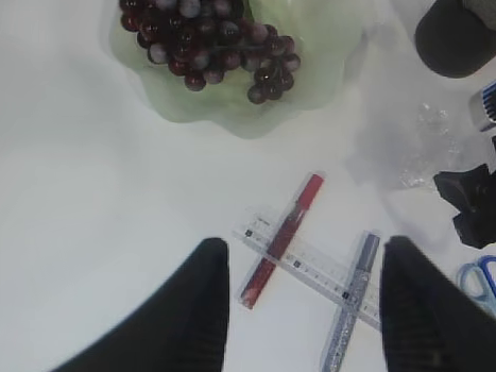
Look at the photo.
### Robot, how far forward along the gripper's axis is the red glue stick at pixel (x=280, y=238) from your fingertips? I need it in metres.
0.300 m.

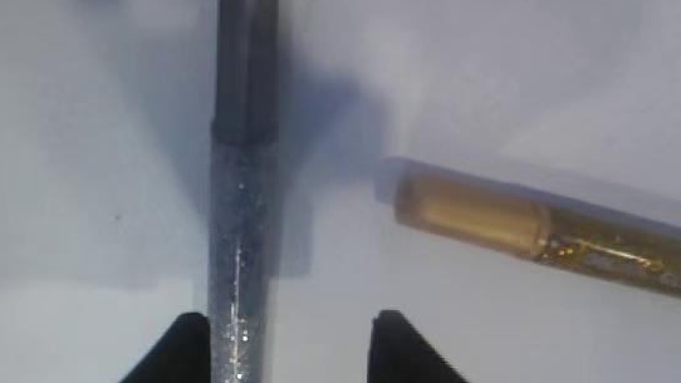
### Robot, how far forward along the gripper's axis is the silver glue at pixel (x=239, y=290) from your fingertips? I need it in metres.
0.022 m.

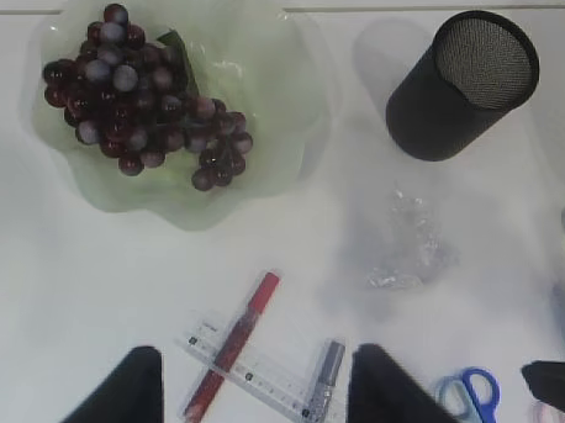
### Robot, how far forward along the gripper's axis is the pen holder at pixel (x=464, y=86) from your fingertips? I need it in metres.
0.397 m.

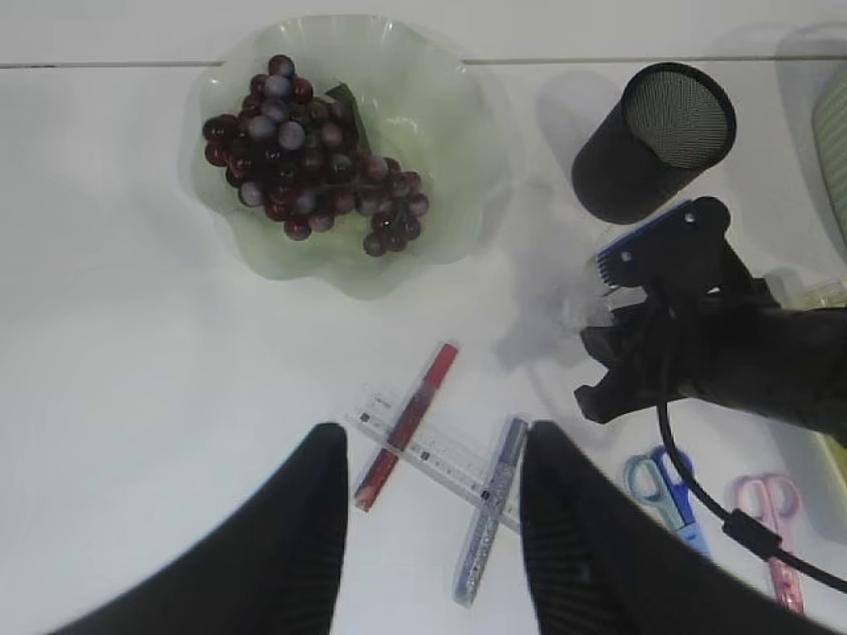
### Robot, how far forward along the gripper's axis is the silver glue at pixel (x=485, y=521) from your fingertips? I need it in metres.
0.269 m.

